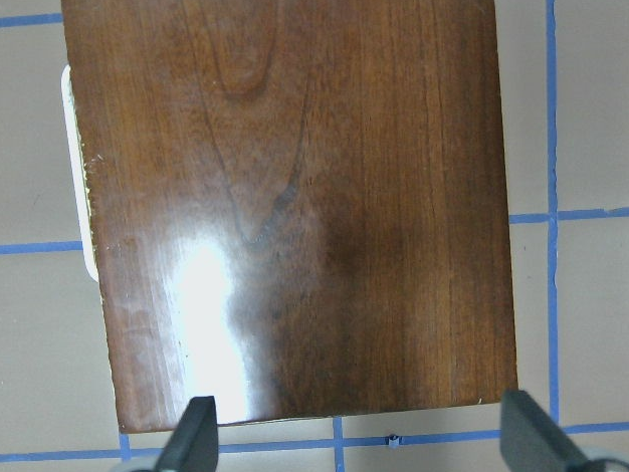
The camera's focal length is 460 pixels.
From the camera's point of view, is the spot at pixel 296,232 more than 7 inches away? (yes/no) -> Yes
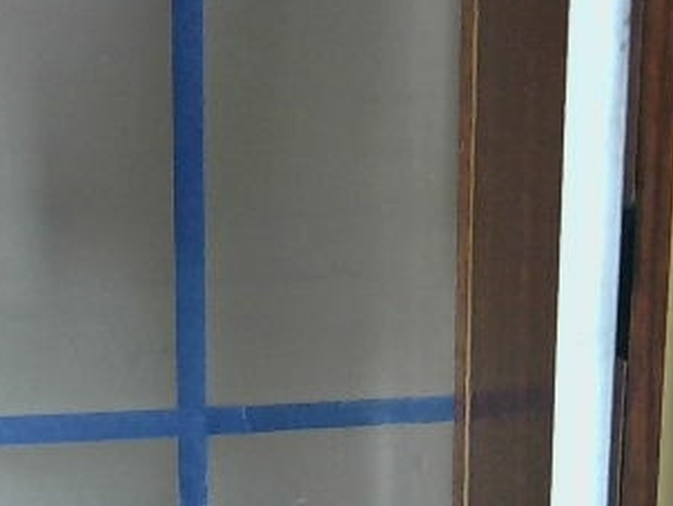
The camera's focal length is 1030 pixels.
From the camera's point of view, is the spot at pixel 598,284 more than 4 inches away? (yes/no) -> Yes
